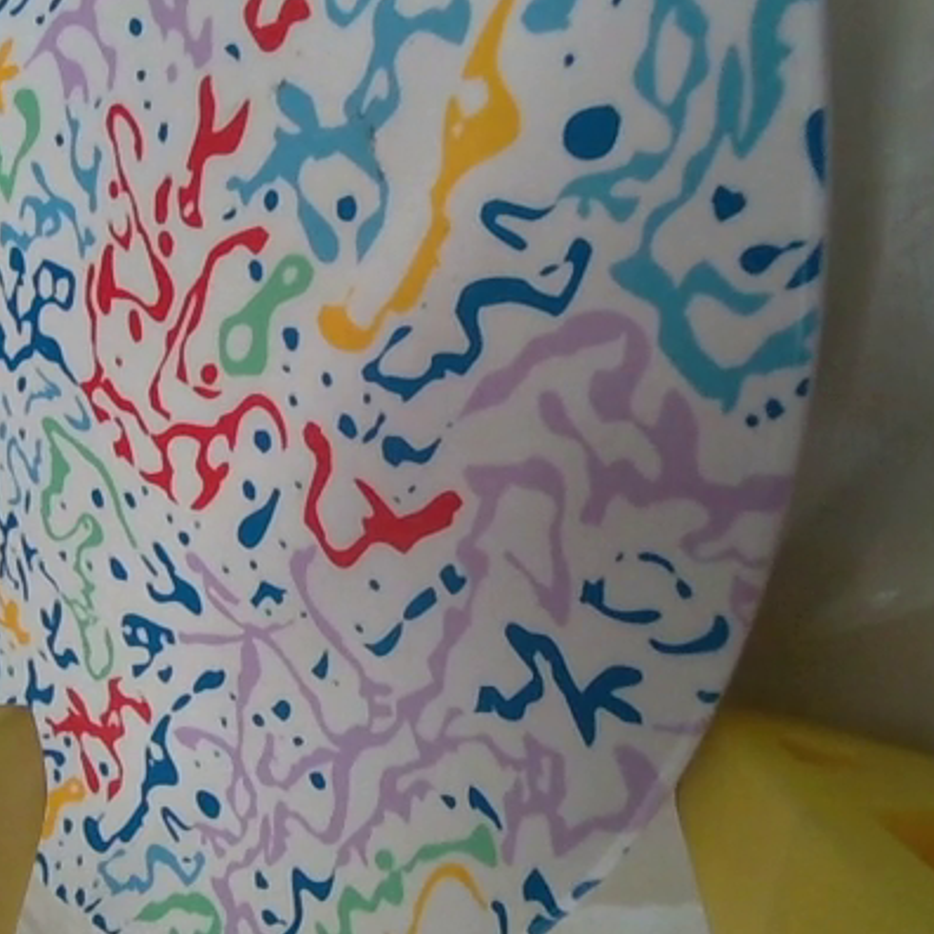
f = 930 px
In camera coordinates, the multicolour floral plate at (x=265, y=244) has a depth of five inches.
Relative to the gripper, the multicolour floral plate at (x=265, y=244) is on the left.
